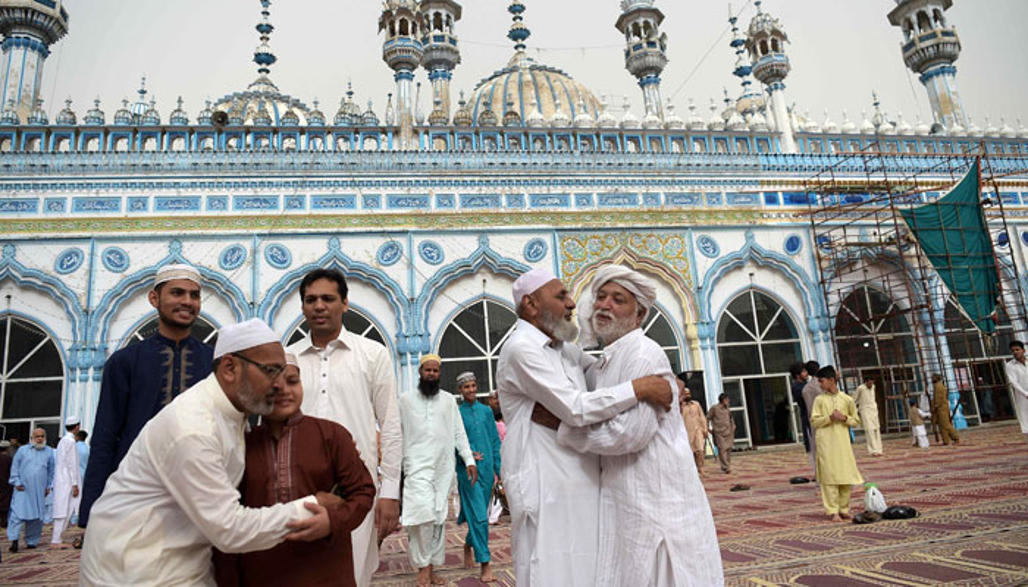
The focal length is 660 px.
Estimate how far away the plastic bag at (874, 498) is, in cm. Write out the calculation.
Edge pixels: (874, 483), (874, 513)
Real span: about 21.3 cm
Span in the image = 513 - 483 = 30 px
Depth = focal length * real span / span in the image = 660 * 21.3 / 30 = 468.6 cm
